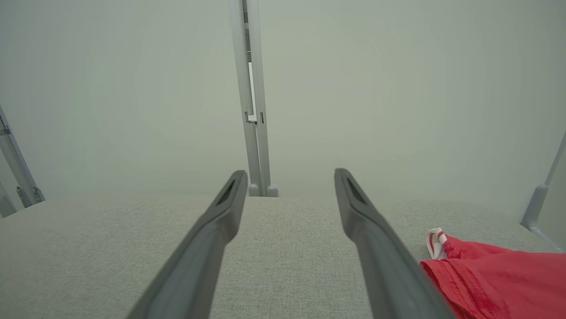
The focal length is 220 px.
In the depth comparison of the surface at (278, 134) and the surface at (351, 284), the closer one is the surface at (351, 284).
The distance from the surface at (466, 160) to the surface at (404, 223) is 51.7 cm.
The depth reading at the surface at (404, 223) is 36.2 cm.
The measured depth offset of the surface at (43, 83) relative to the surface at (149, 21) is 10.2 cm.
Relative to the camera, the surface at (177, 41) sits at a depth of 66.0 cm.
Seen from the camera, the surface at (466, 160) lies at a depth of 68.6 cm.
